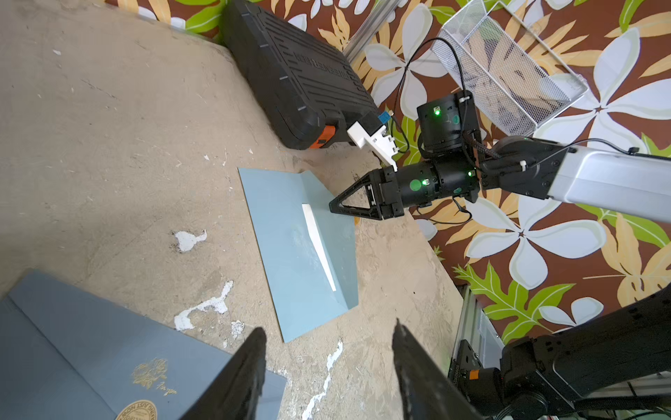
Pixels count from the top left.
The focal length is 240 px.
To close the horizontal gap between the envelope seen at (92,361) and the gripper by moving only the envelope seen at (92,361), should it be shifted left or right? -> Right.
For someone standing behind the camera and looking the same way, is the envelope seen at (92,361) to their right or left? -> Left.
